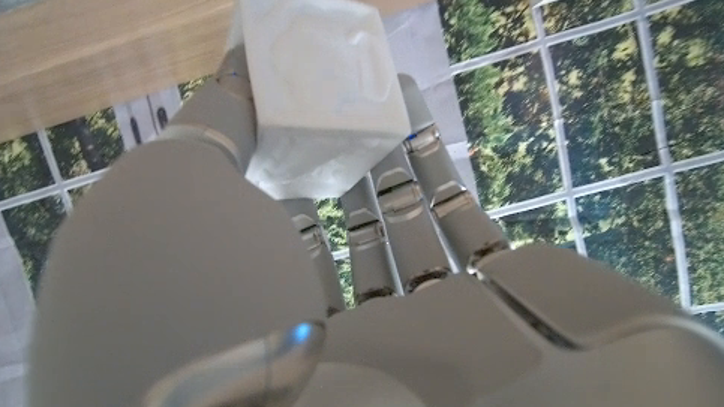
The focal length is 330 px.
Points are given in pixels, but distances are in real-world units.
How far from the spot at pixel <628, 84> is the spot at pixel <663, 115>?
6.3 cm

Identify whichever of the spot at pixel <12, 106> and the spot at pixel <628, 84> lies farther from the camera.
the spot at pixel <628, 84>

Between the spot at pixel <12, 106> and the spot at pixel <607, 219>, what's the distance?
76.8 cm

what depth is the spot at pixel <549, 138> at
49.9 cm

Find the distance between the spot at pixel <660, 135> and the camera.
51.5 cm

